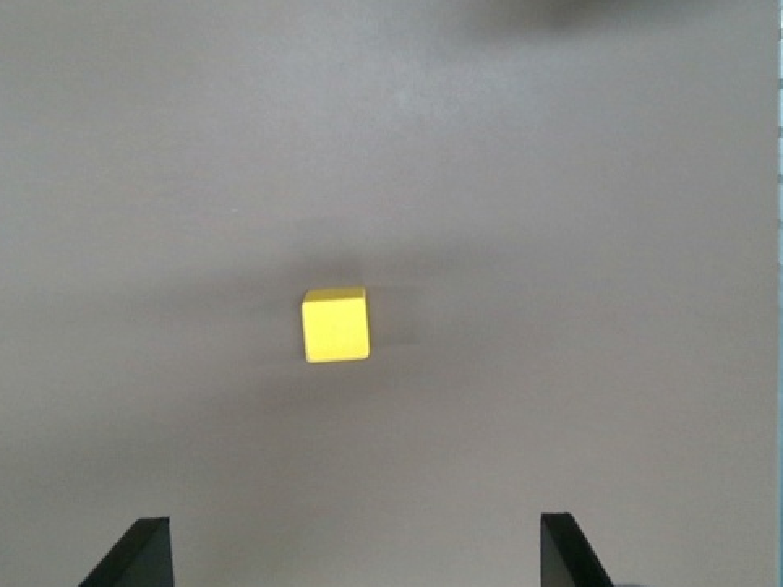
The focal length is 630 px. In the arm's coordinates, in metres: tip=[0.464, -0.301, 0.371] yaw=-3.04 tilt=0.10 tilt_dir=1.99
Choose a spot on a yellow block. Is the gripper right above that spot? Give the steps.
Yellow block: pixel (334, 315)
Where the gripper would land: (366, 274)
Gap right in the image ≈ -0.025 m
Gap up in the image ≈ -0.023 m
Image right, in the arm's axes = (cos(yaw), sin(yaw)) = (cos(-3.04), sin(-3.04)) = (-0.995, -0.101)
Image up, in the arm's axes = (-sin(yaw), cos(yaw)) = (0.101, -0.995)
Move = gap right · image right + gap up · image up = -0.025 · (-0.995, -0.101) + (-0.023) · (0.101, -0.995) = (0.023, 0.025) m
New position = tip + move = (0.464, -0.301) + (0.023, 0.025) = (0.487, -0.276) m
Length of the move = √(0.023² + 0.025²) = 0.034 m
Lined up (within 0.02 m)? 0.034 ≥ 0.02, so no
